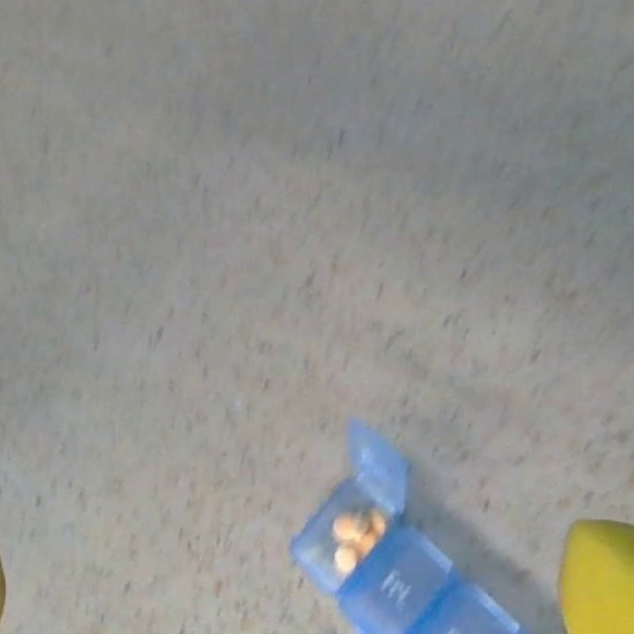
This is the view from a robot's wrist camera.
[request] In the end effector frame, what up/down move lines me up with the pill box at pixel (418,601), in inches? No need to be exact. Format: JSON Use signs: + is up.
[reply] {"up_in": -6}
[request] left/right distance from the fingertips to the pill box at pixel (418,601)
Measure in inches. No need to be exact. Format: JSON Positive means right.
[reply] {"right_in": 2}
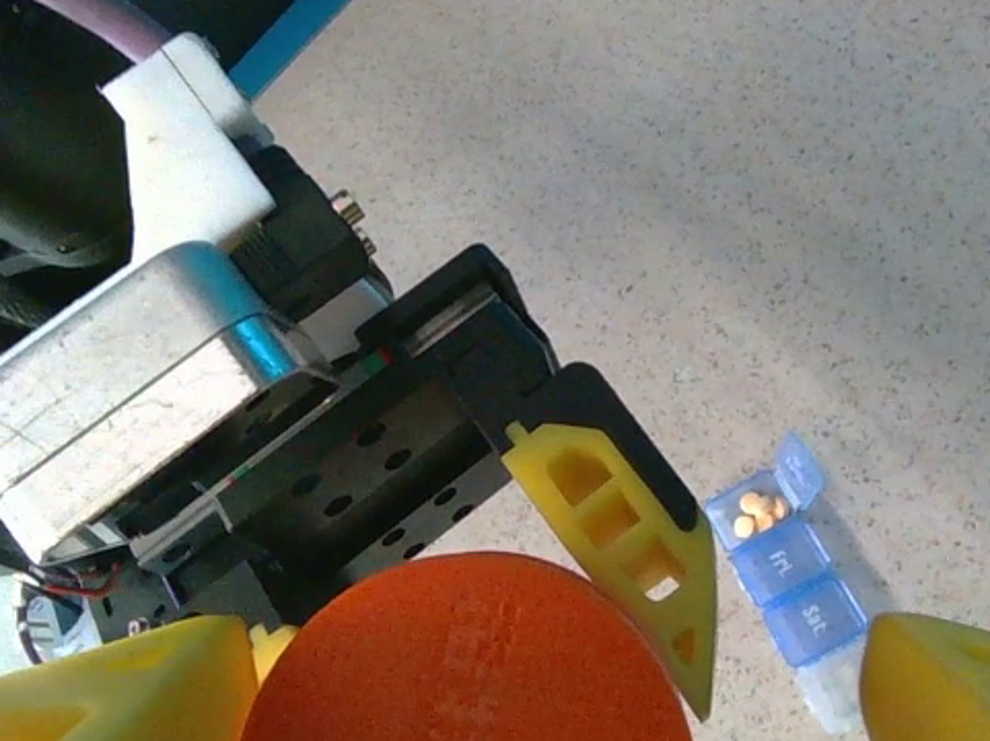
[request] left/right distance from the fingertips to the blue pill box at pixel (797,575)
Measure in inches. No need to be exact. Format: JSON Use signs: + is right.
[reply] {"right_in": 4}
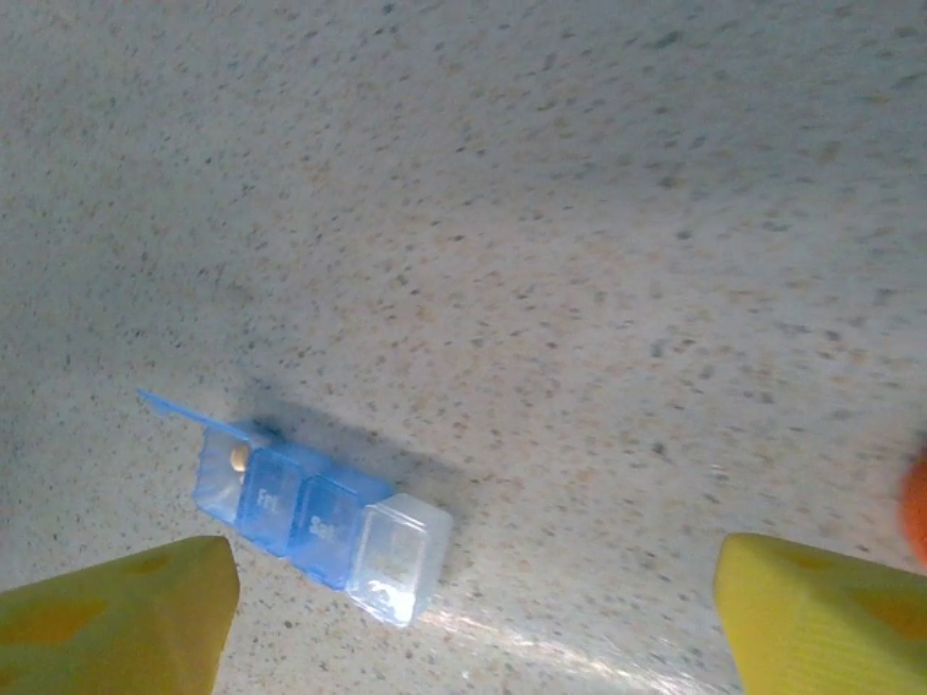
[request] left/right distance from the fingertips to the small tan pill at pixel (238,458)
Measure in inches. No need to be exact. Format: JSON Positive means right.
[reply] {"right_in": -4}
